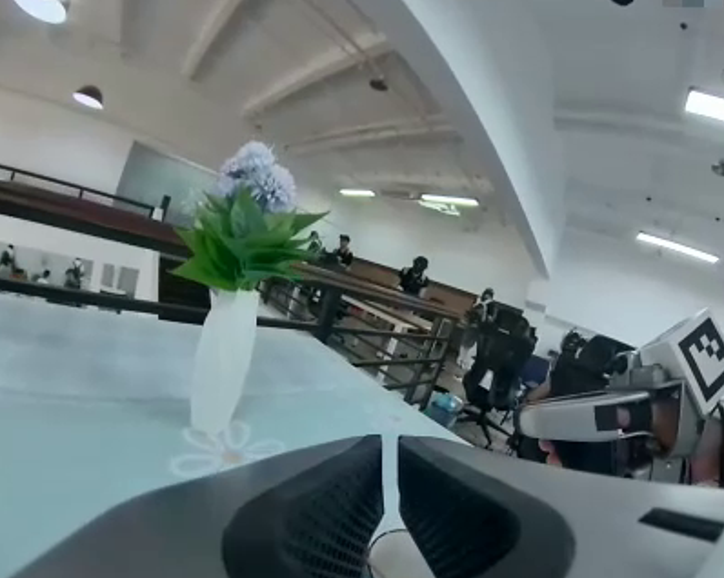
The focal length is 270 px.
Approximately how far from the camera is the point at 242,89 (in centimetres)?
422.2

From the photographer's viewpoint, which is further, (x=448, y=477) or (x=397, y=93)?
(x=397, y=93)

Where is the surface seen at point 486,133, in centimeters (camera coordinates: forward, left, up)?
(156.3, -79.0, 103.0)

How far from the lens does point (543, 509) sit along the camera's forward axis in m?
0.04

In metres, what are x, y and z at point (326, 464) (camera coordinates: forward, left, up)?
(0.078, 0.012, -0.055)

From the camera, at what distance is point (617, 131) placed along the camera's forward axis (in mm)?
1992

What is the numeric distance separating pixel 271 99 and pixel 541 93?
13.461ft

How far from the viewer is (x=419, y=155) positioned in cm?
440.8

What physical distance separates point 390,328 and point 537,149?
236.0cm

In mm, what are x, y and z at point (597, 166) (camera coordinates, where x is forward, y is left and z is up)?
(2682, -2996, 1652)

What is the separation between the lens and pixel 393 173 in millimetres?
5379

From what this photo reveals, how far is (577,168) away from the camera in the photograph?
2.93 metres

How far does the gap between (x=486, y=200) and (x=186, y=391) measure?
5.23 m

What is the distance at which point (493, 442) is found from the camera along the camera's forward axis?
2.12 meters

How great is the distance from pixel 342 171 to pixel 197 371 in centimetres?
635.4

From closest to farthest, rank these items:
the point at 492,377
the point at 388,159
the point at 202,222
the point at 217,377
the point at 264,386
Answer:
the point at 202,222, the point at 217,377, the point at 264,386, the point at 492,377, the point at 388,159

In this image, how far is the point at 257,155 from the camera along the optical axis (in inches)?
12.23

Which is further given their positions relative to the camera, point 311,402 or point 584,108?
point 584,108

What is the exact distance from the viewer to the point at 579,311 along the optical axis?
391.5 centimetres

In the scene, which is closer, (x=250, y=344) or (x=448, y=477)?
(x=448, y=477)

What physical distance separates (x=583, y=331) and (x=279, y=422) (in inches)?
204.83

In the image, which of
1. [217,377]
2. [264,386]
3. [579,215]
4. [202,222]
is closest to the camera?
[202,222]
